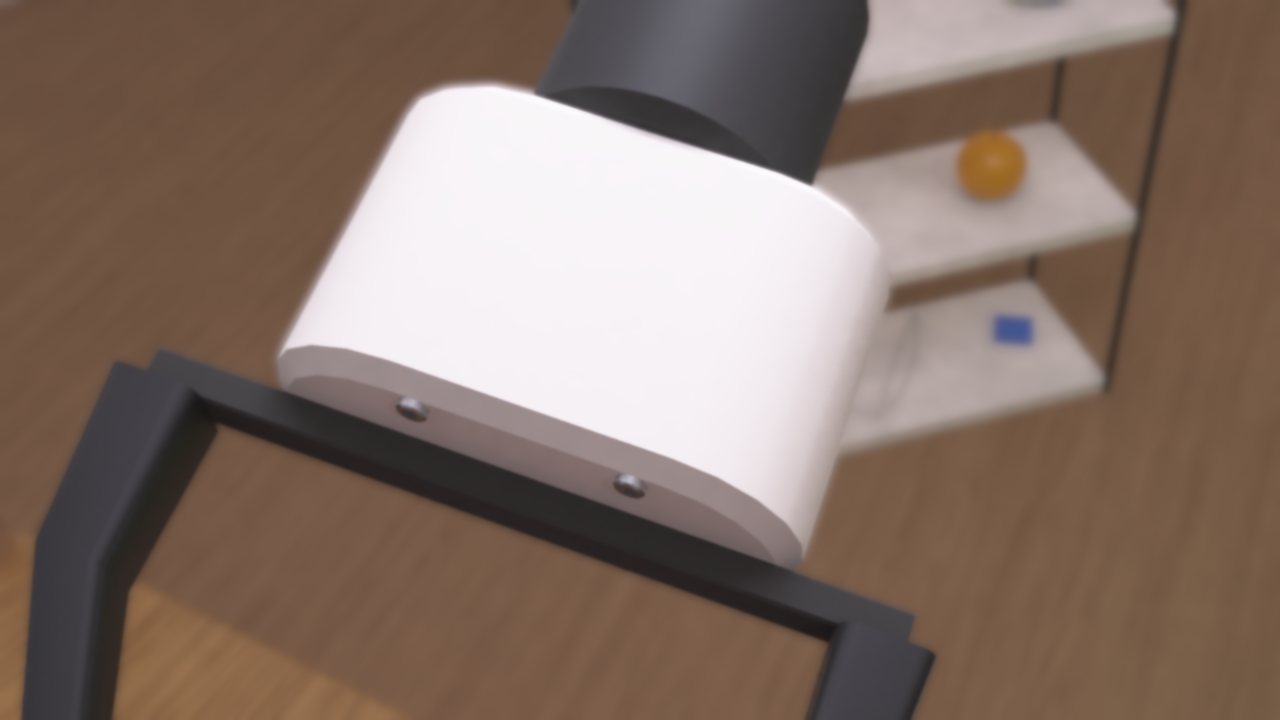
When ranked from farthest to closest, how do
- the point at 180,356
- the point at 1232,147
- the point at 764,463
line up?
the point at 1232,147
the point at 180,356
the point at 764,463

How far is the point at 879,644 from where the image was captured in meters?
0.206

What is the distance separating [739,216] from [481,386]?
0.048 metres

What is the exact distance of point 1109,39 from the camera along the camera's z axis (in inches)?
55.71

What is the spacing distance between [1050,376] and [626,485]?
1.632 metres

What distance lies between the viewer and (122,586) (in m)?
0.218

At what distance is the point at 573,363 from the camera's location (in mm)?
209

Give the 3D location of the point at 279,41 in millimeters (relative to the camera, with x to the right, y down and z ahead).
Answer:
(-640, -566, 2558)

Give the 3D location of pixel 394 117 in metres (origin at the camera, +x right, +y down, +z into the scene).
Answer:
(-0.399, -0.394, 2.341)

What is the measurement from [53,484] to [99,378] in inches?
7.54

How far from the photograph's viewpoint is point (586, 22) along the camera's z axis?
243 millimetres

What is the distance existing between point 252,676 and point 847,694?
2.720 feet

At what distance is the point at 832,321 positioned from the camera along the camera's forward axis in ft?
0.722

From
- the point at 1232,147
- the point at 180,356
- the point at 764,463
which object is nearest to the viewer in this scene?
the point at 764,463

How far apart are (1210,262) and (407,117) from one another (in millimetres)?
1864

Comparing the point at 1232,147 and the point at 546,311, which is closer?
the point at 546,311

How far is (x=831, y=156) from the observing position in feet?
7.119

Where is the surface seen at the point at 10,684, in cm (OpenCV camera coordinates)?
(-42.5, 21.9, 97.2)

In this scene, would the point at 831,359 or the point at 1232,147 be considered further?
the point at 1232,147

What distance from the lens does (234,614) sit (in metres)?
1.595

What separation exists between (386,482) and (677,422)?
52 millimetres

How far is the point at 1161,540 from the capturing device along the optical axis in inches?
62.14

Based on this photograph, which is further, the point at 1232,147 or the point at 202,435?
the point at 1232,147
